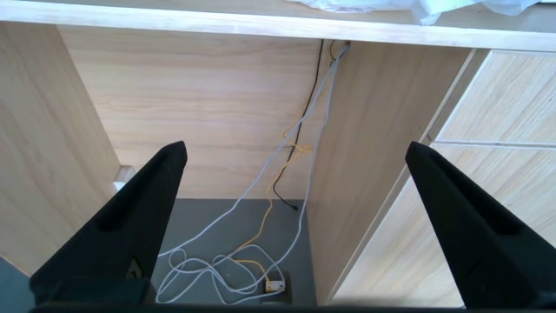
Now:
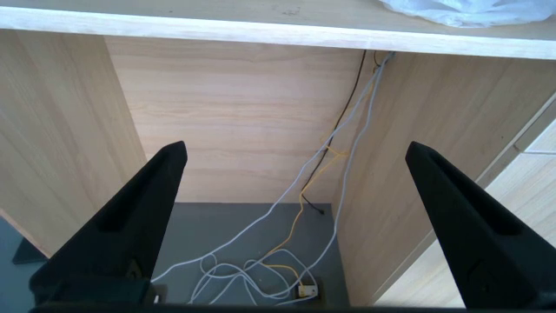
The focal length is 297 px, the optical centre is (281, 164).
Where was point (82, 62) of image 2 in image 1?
[32, 54]
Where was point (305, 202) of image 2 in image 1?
[277, 198]
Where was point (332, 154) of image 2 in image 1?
[297, 149]
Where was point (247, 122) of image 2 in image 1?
[211, 117]
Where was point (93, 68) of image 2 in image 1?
[45, 61]
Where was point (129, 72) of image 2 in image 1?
[88, 66]
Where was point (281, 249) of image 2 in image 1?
[252, 244]
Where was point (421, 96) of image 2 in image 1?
[366, 89]
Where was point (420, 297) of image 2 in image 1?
[376, 292]
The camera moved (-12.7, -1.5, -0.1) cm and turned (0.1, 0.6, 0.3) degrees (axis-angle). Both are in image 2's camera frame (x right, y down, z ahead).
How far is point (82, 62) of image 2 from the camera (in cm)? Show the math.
Same point in image 1: (32, 54)
Lens distortion: small
Without the rotation = (32, 54) rotated by (-0.1, -0.6, -0.3) degrees = (26, 55)
Disparity in x = 26 - 82 = -56 px
Pixels from centre = 26 - 281 = -255 px
Depth = (focal length · move right - pixels from centre · move ahead) / disparity = (297 · (-12.7) - (-255) · (-0.1)) / (-56) = (-3771.9 - 25.5) / (-56) = -3797.4 / (-56) = 67.8 cm
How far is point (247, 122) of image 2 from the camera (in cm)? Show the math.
Same point in image 1: (211, 117)
Lens distortion: small
Without the rotation = (211, 117) rotated by (-0.1, -0.6, -0.3) degrees = (207, 118)
Disparity in x = 207 - 247 = -40 px
Pixels from centre = 207 - 281 = -74 px
Depth = (focal length · move right - pixels from centre · move ahead) / disparity = (297 · (-12.7) - (-74) · (-0.1)) / (-40) = (-3771.9 - 7.4) / (-40) = -3779.3 / (-40) = 94.5 cm
